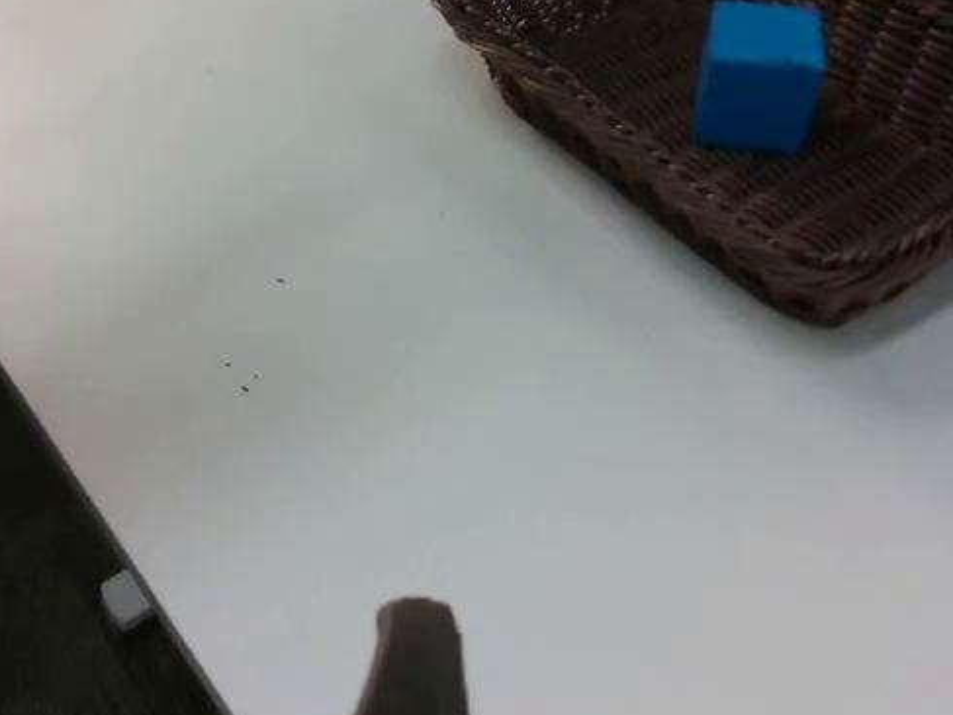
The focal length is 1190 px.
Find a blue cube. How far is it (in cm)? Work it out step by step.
Position in the image: (764, 65)
Edges: (755, 150), (768, 5)
Apparent size = √((768 - 755)² + (150 - 5)²) = 146 px
Real size ≈ 6.8 cm
Depth = focal length · real size / apparent size = 1190 · 6.8 / 146 = 55.4 cm
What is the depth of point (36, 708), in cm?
122.2
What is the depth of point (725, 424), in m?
0.494
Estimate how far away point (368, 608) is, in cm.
44.8
